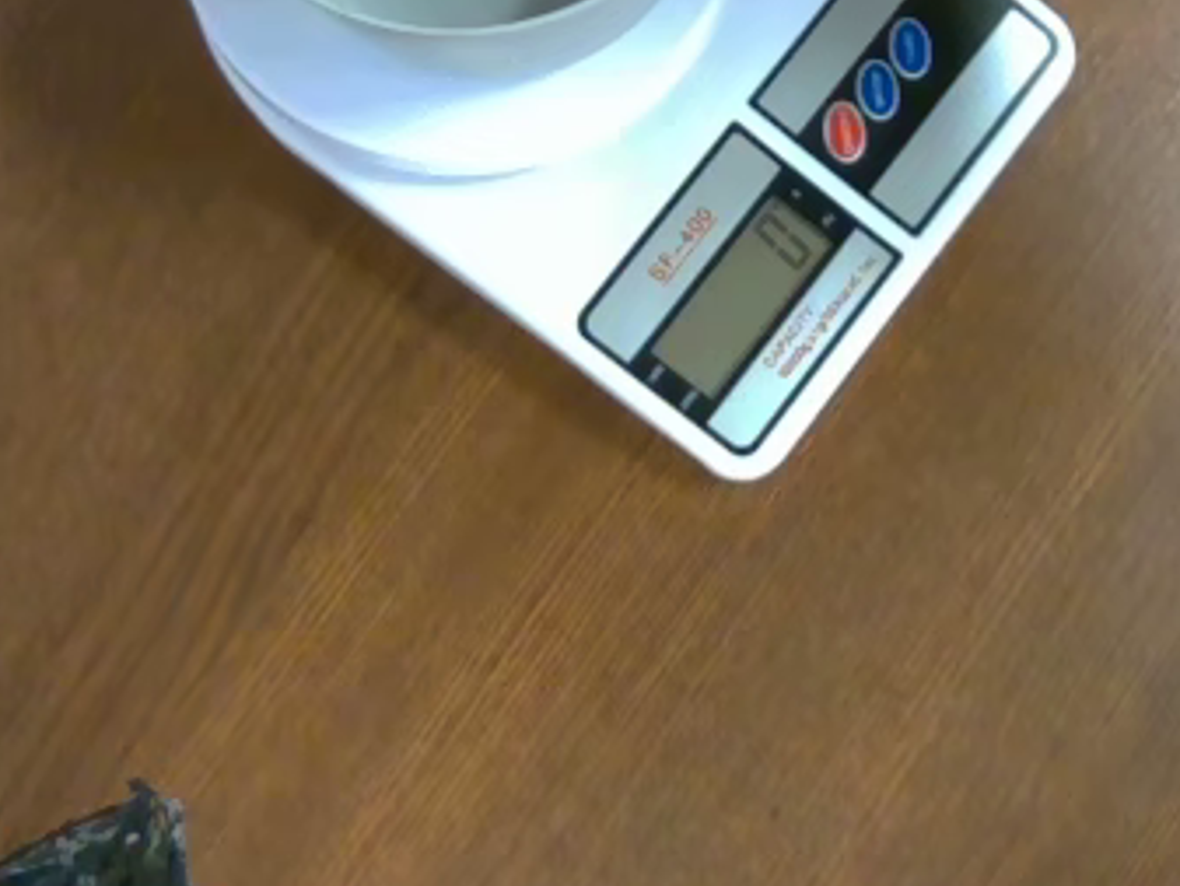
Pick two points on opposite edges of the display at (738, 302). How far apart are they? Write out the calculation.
Physical size ≈ 5.2 cm
Edge pixels: (680, 377), (803, 220)
Size in pixels = √((803 − 680)² + (377 − 220)²) = 199 px
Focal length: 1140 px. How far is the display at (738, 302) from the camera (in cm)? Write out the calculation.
Distance from the camera = focal length × physical size ÷ size in pixels = 1140 × 5.2 ÷ 199 = 29.8 cm
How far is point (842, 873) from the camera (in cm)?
29.3
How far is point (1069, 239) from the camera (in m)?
0.312
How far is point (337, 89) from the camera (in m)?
0.272
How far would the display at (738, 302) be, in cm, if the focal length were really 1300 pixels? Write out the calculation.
Distance from the camera = focal length × physical size ÷ size in pixels = 1300 × 5.2 ÷ 199 = 34.0 cm
